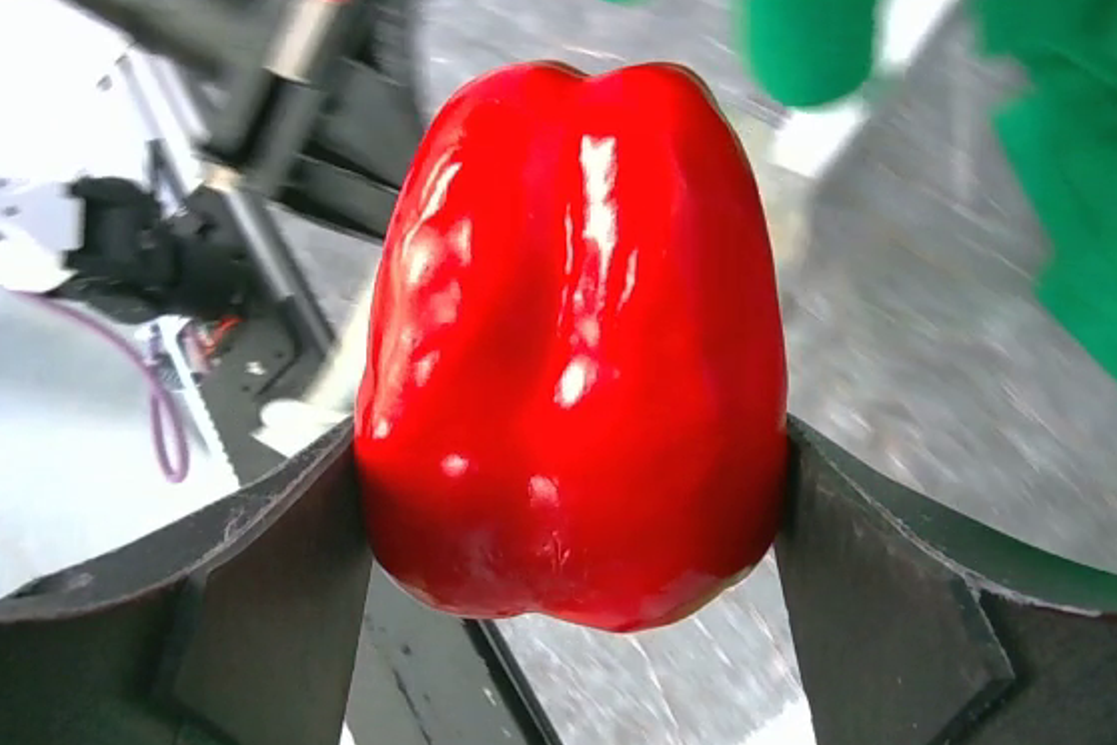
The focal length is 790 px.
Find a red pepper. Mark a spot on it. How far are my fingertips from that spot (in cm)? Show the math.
Where the fingertips would meet: at (576, 434), depth: about 14.9 cm
Red pepper: at (571, 411), depth: about 11.3 cm
Ahead = object depth - fingertip depth = 11.3 - 14.9 = -3.6 cm
Right of the fingertips: about 0.0 cm
Down from the fingertips: about -0.8 cm
Straight-line distance = sqrt(ahead^2 + right^2 + down^2) = sqrt((-3.6)^2 + 0.0^2 + (-0.8)^2) = 3.7 cm
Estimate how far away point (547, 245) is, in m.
0.12
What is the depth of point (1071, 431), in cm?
37.3
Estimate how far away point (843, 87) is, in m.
0.24
